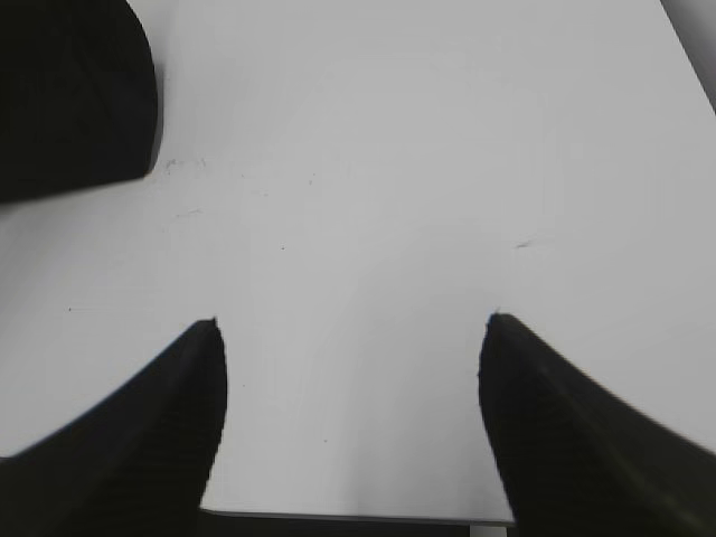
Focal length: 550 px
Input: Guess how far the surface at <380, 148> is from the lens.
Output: It's 46.0 centimetres away.
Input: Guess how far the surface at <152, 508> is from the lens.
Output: It's 8.0 centimetres away.
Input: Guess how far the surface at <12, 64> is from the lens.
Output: It's 36.9 centimetres away.
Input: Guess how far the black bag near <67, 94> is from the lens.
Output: It's 38.9 centimetres away.
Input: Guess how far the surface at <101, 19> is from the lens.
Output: It's 40.6 centimetres away.
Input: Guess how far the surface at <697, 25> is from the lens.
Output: It's 54.9 centimetres away.
